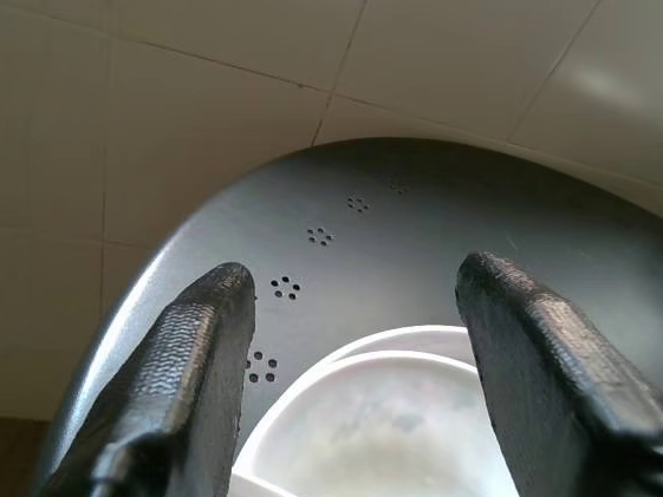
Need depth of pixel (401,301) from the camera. 0.264 metres, roughly.
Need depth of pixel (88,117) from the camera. 0.414 metres, roughly.
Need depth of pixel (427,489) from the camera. 0.173 metres, roughly.
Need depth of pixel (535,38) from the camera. 0.410 metres, roughly.
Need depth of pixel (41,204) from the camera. 0.475 metres, roughly.
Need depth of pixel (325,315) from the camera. 0.239 metres, roughly.
